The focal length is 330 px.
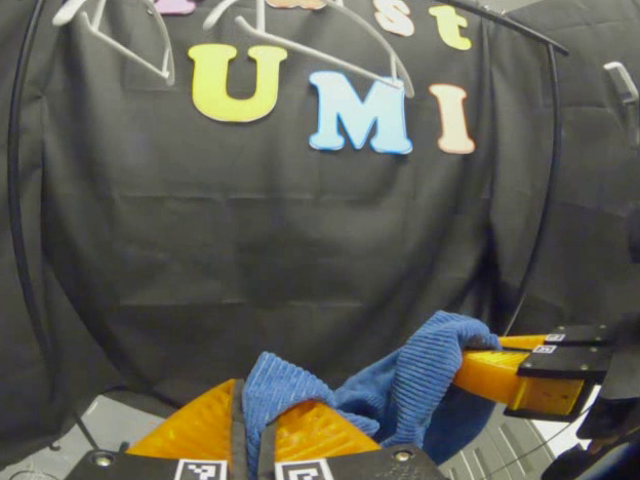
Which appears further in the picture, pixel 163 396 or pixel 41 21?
pixel 163 396

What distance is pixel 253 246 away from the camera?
967mm

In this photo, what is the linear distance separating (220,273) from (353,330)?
0.510 meters

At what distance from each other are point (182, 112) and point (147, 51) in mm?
320

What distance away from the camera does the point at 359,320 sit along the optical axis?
109.9cm

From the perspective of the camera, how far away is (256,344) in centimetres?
102.2

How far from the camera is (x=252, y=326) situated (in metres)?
1.006

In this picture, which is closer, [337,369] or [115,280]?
[115,280]

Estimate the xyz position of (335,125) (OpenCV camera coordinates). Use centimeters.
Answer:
(6.3, -41.3, 100.0)

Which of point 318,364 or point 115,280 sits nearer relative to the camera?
point 115,280

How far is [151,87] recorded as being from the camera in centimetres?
80.8

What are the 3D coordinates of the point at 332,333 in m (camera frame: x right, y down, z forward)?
(0.054, 0.363, 1.084)

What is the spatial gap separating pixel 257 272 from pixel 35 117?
3.085 ft

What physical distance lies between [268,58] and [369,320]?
42.02 inches

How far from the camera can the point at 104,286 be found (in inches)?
34.44

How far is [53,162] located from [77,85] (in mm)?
303

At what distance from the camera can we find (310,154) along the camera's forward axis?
0.977 metres

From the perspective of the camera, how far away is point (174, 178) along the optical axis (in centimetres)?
87.7

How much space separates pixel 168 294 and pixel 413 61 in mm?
1228

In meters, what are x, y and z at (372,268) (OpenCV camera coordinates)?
(0.176, 0.106, 1.069)

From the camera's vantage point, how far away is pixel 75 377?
835mm
